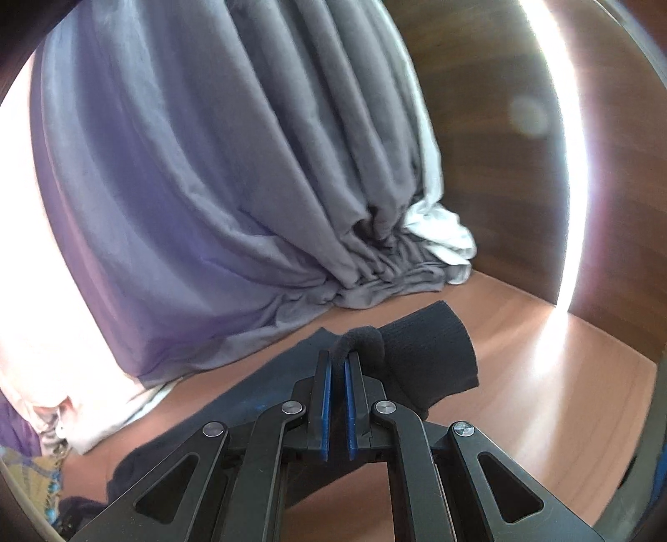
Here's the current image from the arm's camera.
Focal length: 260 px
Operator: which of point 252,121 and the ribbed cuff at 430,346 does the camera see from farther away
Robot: Point 252,121 is more distant.
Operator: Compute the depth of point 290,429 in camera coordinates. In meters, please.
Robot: Depth: 0.070 m.
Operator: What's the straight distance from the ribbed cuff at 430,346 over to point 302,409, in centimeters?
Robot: ~8.7 cm
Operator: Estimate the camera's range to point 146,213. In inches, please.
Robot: It's roughly 13.4 in from the lens.
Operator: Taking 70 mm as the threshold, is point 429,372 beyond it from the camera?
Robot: Yes
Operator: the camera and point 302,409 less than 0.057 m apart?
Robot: No
